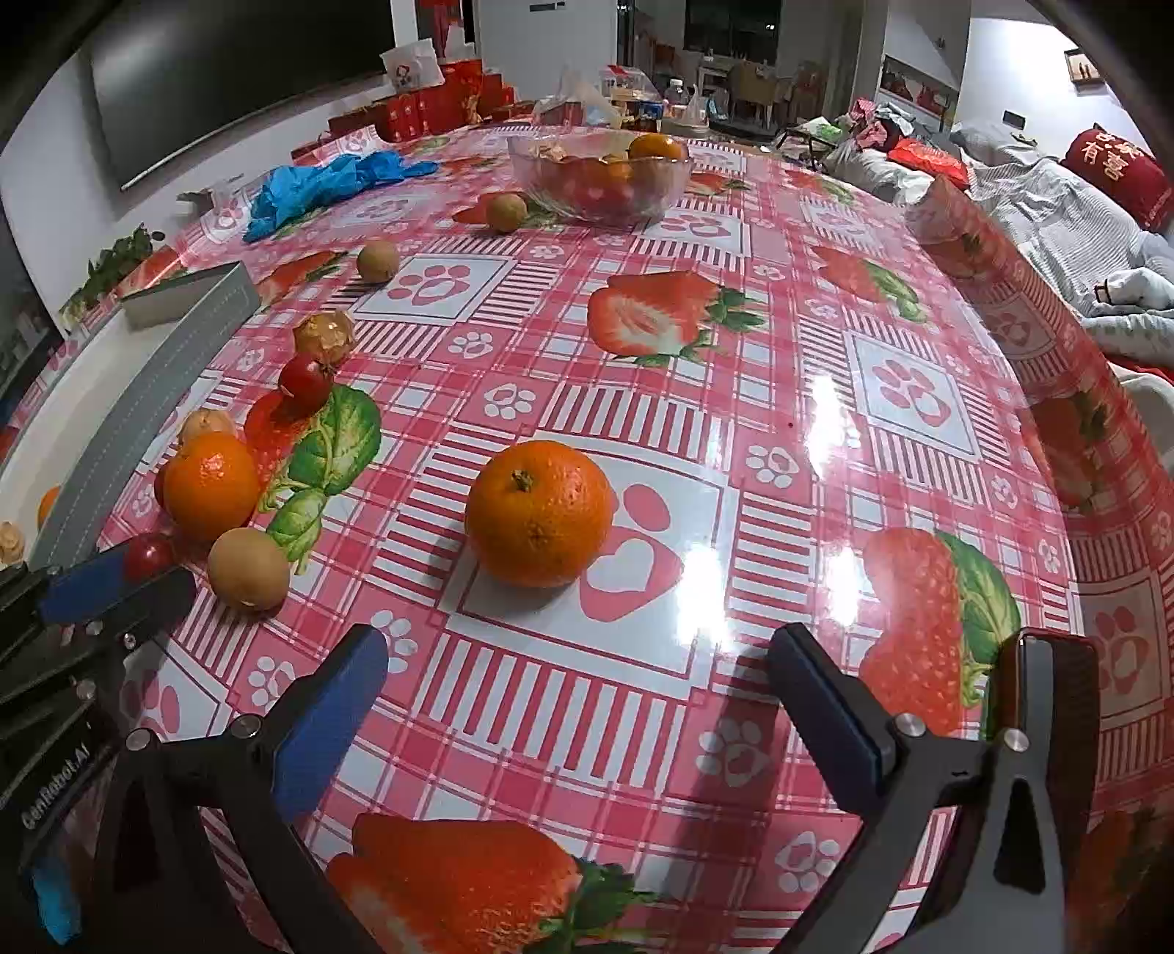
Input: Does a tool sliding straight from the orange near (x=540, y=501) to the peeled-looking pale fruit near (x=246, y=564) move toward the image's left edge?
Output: yes
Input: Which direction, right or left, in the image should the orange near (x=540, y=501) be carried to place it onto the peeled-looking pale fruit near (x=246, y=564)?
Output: left
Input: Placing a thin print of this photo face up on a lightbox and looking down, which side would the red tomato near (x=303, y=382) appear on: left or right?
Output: left
